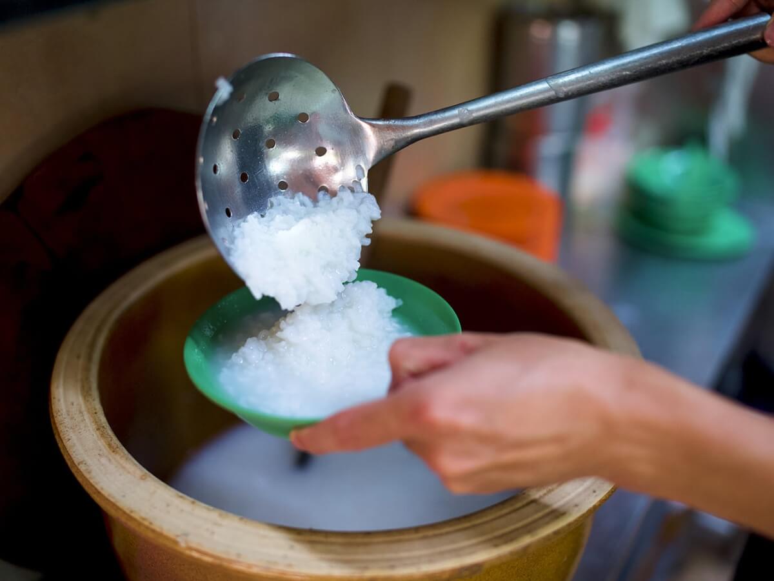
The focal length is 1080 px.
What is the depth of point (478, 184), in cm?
97.2
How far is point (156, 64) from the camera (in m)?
0.67
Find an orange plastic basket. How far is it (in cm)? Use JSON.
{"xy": [495, 209], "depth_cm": 94.9}
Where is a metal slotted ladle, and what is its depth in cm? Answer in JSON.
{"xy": [344, 146], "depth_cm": 56.6}
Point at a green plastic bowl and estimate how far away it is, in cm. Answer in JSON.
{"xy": [243, 306], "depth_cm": 59.1}
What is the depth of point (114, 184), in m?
0.64
